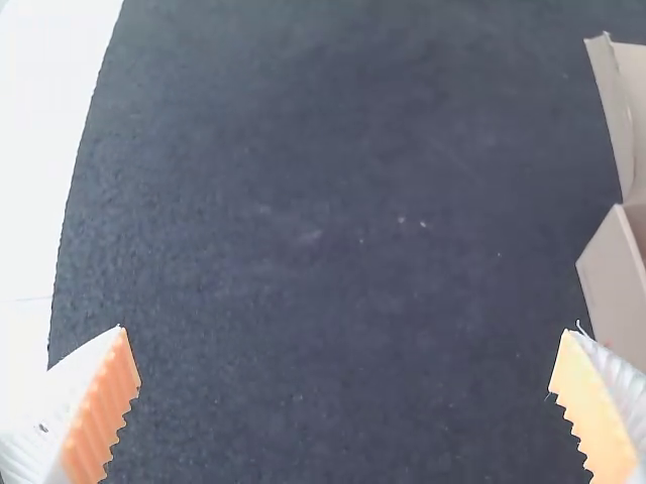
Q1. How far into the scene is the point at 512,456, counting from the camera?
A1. I'd estimate 339 millimeters.

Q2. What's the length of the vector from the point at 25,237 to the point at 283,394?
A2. Somewhere around 284 millimeters.

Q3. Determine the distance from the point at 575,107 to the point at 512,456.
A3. Somewhere around 340 millimeters.

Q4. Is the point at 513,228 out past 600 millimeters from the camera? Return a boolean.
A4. False

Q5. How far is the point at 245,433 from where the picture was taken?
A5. Somewhere near 348 millimeters.

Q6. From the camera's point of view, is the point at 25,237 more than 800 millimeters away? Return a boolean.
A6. False

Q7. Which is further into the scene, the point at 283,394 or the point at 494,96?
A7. The point at 494,96 is deeper.

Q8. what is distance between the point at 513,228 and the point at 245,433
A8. Close to 254 millimeters.

